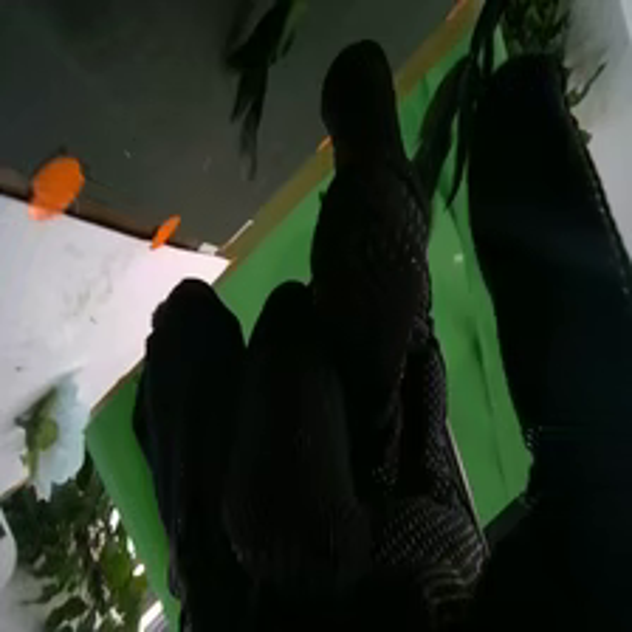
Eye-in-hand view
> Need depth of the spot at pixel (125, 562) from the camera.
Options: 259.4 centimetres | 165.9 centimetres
259.4 centimetres
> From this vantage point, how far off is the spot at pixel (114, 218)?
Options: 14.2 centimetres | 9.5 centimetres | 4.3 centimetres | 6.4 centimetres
14.2 centimetres
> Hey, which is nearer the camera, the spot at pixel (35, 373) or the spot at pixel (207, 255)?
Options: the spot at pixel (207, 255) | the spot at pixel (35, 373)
the spot at pixel (35, 373)
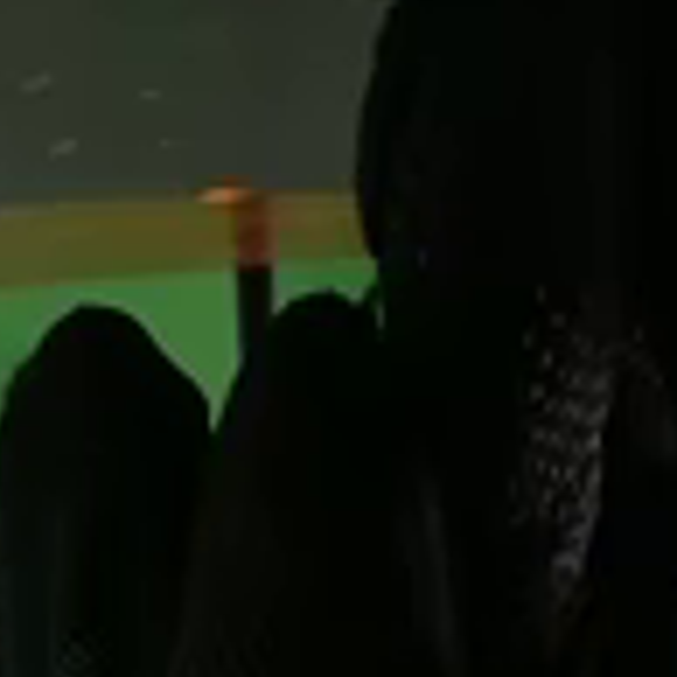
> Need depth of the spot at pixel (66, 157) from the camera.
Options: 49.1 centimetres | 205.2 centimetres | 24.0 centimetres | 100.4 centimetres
24.0 centimetres
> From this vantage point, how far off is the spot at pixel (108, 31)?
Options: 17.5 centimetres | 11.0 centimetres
17.5 centimetres
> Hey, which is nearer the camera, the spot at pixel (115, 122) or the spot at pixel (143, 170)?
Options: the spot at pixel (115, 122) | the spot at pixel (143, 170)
the spot at pixel (115, 122)
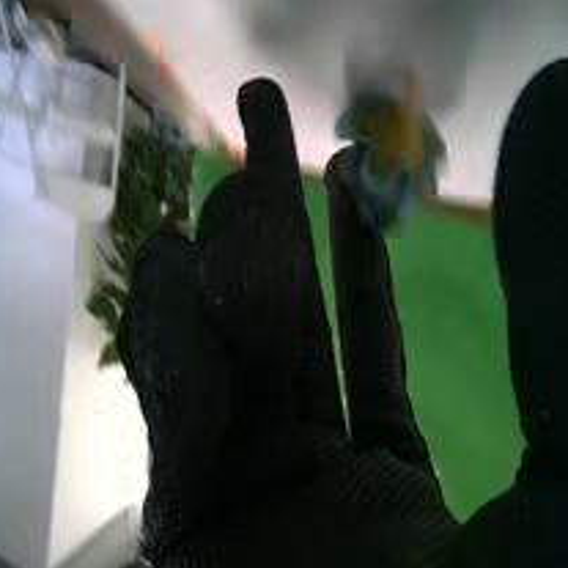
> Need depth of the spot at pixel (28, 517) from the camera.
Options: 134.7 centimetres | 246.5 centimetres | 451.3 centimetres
246.5 centimetres
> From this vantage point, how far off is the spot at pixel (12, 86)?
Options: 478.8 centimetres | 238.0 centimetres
238.0 centimetres
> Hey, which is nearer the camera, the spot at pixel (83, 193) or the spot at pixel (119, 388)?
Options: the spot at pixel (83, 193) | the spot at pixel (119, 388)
the spot at pixel (83, 193)
